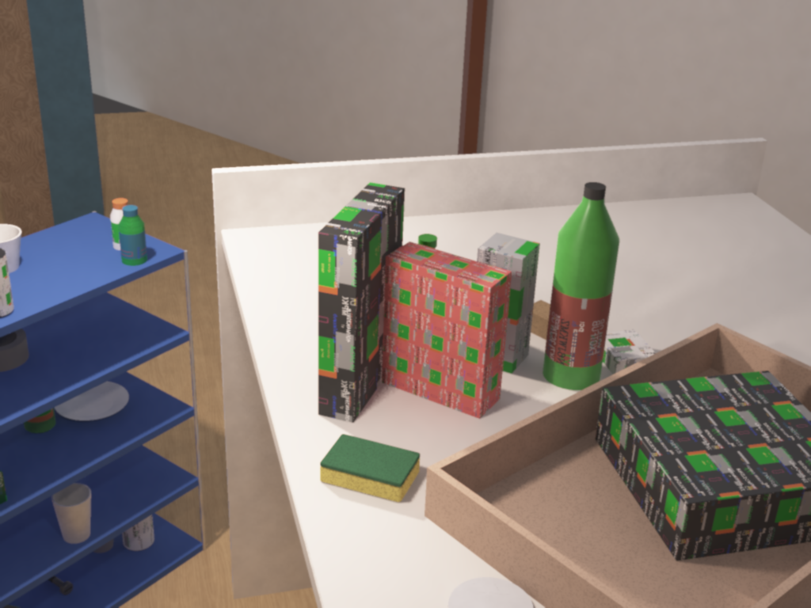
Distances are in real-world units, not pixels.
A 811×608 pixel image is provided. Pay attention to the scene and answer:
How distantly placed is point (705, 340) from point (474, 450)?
488 mm

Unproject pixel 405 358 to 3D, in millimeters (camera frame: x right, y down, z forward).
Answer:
(-1, 79, 1601)

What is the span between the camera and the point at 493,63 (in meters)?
4.181

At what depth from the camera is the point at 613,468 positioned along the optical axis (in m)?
1.473

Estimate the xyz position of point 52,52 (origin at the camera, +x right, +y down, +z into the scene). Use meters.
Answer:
(-1.238, -0.882, 3.858)

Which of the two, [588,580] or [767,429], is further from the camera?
[767,429]

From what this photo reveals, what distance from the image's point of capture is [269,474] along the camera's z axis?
94.76 inches

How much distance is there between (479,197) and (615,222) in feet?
0.912

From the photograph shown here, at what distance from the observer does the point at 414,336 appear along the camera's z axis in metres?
1.575

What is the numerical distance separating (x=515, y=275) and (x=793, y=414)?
0.426 m

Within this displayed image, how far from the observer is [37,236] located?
2349mm

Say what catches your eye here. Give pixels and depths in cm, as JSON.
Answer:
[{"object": "box", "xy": [713, 460], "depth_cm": 134.9}]

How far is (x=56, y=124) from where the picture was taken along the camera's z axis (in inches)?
156.62

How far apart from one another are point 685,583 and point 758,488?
0.466 feet

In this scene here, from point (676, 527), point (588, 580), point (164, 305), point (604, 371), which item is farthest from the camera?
point (164, 305)

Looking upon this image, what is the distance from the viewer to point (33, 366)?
2.258 metres

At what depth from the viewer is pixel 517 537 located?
1243mm

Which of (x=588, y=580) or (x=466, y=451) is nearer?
(x=588, y=580)
